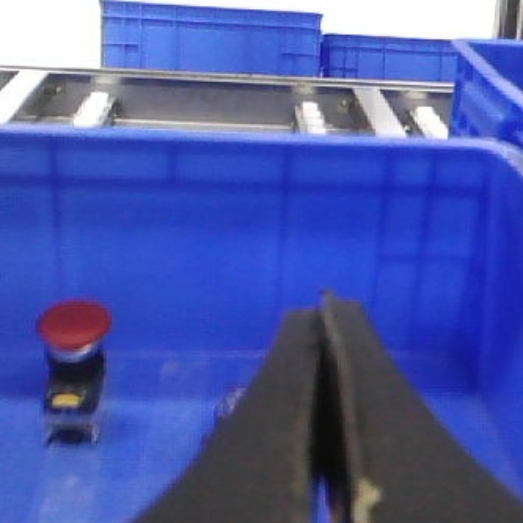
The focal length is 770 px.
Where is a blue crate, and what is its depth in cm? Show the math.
Pixel: (153, 36)
Endpoints: (102, 33), (318, 46)
Size in the image = √((318 - 102)² + (46 - 33)²) = 216 px
Actual size ≈ 35.9 cm
Depth = focal length · actual size / size in the image = 770 · 35.9 / 216 = 128.0 cm
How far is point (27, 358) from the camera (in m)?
0.484
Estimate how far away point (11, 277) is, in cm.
46.8
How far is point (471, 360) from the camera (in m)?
0.487
